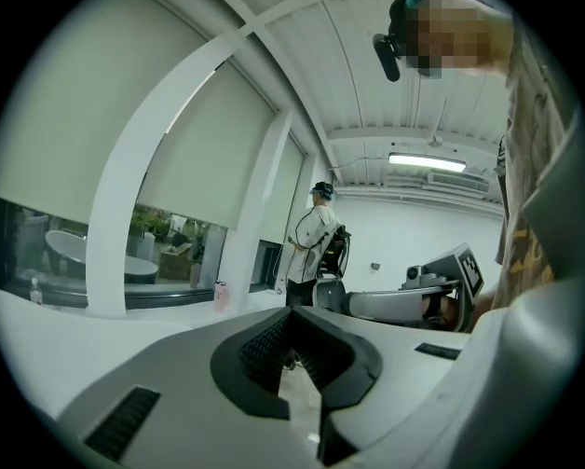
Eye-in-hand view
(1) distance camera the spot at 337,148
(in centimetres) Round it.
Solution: 207 cm.
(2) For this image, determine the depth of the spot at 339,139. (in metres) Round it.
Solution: 1.69 m.
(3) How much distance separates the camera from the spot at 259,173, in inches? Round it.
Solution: 48 in.
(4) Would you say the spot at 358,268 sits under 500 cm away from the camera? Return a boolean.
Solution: True
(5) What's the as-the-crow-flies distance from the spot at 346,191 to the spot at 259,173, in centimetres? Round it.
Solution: 217 cm.
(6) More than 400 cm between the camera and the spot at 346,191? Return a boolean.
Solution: False
